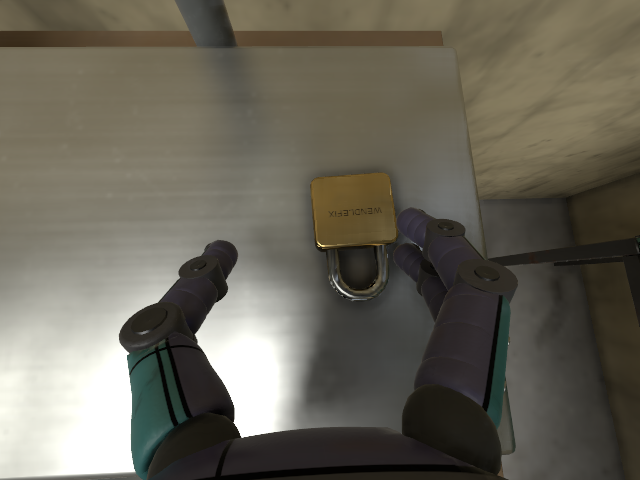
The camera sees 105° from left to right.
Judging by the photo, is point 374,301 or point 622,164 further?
point 622,164

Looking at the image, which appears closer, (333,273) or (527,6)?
(333,273)

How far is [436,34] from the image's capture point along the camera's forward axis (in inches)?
11.11

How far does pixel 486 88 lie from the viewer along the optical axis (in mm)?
454

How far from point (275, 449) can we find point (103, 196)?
0.514 ft

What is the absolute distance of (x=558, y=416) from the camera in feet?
3.142

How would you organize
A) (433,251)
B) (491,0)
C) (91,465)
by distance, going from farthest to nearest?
(491,0), (91,465), (433,251)

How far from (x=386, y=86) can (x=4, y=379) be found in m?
0.246

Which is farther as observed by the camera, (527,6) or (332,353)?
(527,6)

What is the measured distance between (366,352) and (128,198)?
0.483 feet

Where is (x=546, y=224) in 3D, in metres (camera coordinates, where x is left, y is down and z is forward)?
(-0.997, -0.068, 1.091)

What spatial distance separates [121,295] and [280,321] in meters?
0.080

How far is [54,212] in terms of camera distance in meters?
0.129

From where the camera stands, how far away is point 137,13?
1.020 ft

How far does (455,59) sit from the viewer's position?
15.3 centimetres

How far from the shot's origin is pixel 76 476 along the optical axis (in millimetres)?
110

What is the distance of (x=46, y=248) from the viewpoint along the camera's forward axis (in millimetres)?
126

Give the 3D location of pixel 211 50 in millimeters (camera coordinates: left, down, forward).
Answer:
(65, -114, 149)

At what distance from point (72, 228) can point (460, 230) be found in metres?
0.178

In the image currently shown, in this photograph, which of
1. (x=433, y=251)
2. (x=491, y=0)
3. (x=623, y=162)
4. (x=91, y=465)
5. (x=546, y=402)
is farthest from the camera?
(x=546, y=402)

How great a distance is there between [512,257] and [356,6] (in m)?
0.860

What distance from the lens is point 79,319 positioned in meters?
0.121

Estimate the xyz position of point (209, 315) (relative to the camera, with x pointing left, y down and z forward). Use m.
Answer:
(0.055, 0.037, 0.123)
